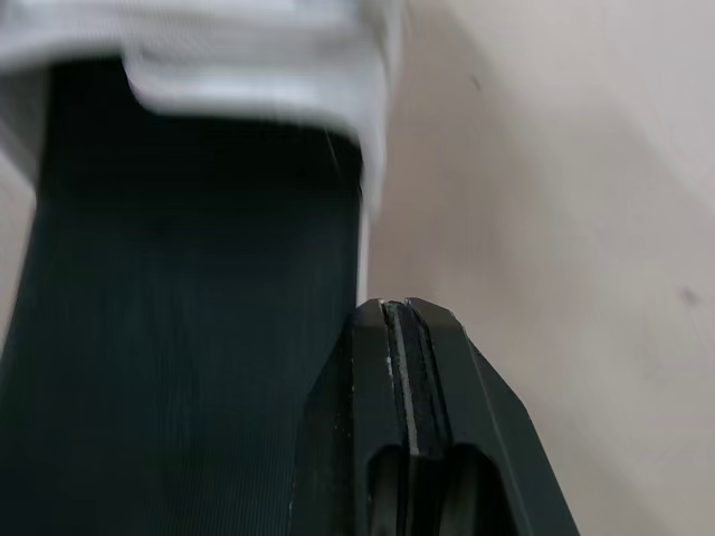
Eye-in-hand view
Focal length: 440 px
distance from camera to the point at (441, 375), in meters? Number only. 0.064
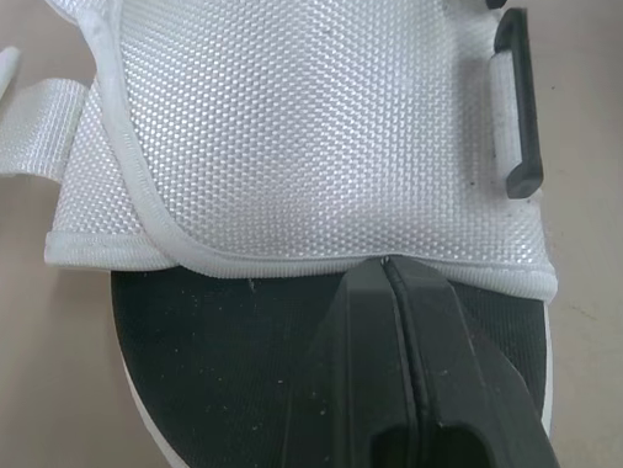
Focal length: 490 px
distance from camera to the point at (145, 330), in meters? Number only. 0.106
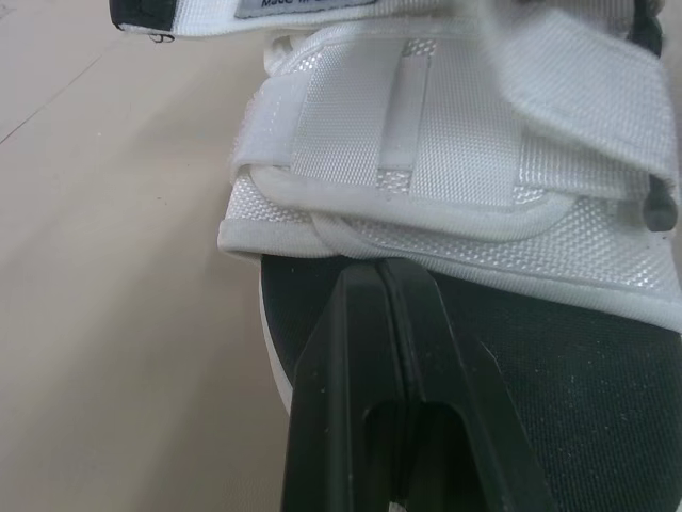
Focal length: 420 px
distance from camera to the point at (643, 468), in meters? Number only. 0.075
